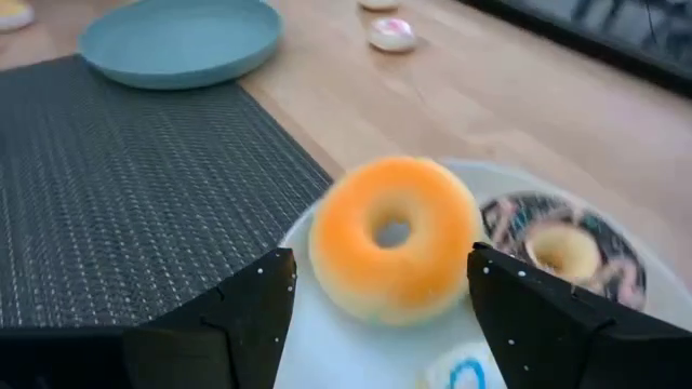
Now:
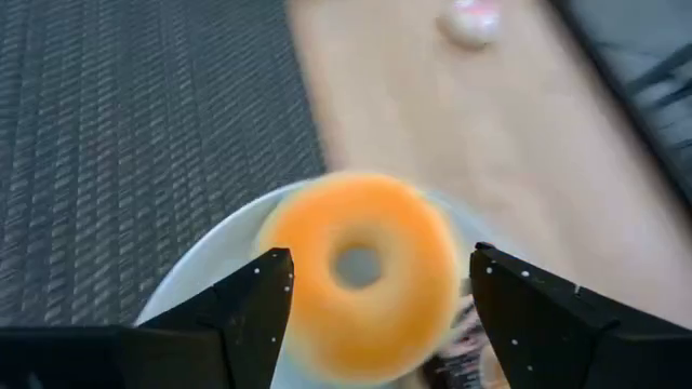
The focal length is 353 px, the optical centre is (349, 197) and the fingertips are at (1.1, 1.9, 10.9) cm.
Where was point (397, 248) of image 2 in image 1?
[421, 207]
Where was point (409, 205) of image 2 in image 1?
[422, 171]
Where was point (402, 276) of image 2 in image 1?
[429, 227]
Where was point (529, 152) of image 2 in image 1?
[497, 101]
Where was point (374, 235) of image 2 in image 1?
[401, 202]
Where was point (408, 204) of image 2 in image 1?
[421, 171]
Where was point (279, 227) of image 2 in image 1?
[323, 221]
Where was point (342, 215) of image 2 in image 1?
[370, 195]
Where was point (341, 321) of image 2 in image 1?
[389, 272]
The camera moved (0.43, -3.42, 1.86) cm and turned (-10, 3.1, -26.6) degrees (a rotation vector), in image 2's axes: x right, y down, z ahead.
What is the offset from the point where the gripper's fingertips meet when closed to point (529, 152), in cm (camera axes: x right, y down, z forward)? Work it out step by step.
In image 1: (497, 101)
Lens distortion: small
Corrected for the turn = (497, 101) rotated by (10, -3.1, 26.6) degrees = (524, 113)
Shift in y = 113 - 152 = -39 px
Pixels from centre = 113 - 197 = -84 px
Depth = (focal length * move down - pixels from centre * move ahead) / shift = (353 * (-3.42) - (-84) * 1.86) / (-39) = (-1207.26 - (-156.24)) / (-39) = -1051.02 / (-39) = 26.9 cm
Right of the camera = (x - centre x) * depth / focal length = (529 - 349) * 26.9 / 353 = 13.7 cm
Down from the camera = (y - centre y) * depth / focal length = (152 - 197) * 26.9 / 353 = -3.4 cm
Offset = (right, down, depth) - fingertips = (13.7, -3.4, 26.9) - (1.1, 1.9, 10.9) = (12.6, -5.3, 16.0) cm
If I closed now, would that point be between the fingertips? no
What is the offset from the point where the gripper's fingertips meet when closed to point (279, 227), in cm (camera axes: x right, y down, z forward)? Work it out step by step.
In image 1: (323, 221)
Lens distortion: small
Corrected for the turn = (323, 221) rotated by (10, -3.1, 26.6) degrees = (310, 143)
Shift in y = 143 - 227 = -84 px
Pixels from centre = 143 - 197 = -54 px
Depth = (focal length * move down - pixels from centre * move ahead) / shift = (353 * (-3.42) - (-54) * 1.86) / (-84) = (-1207.26 - (-100.44)) / (-84) = -1106.82 / (-84) = 13.2 cm
Right of the camera = (x - centre x) * depth / focal length = (279 - 349) * 13.2 / 353 = -2.6 cm
Down from the camera = (y - centre y) * depth / focal length = (227 - 197) * 13.2 / 353 = 1.1 cm
Offset = (right, down, depth) - fingertips = (-2.6, 1.1, 13.2) - (1.1, 1.9, 10.9) = (-3.7, -0.8, 2.3) cm
If I closed now, would that point be between the fingertips? no
